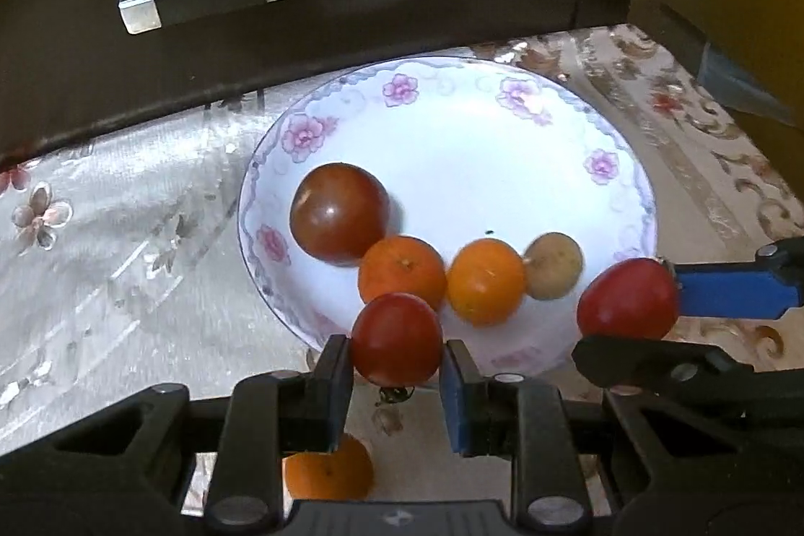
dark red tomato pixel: (338, 212)
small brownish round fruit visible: Y
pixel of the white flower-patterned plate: (464, 151)
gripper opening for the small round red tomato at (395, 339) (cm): 2.4
